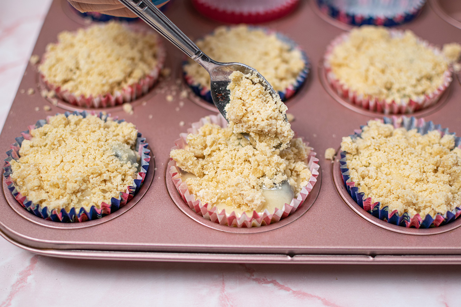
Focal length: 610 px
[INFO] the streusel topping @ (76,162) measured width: 61 millimetres
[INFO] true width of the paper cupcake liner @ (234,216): 66 millimetres
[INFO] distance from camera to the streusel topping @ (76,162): 297 millimetres
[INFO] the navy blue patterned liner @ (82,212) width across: 66 millimetres
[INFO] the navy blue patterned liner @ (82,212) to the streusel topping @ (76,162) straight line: 25 millimetres
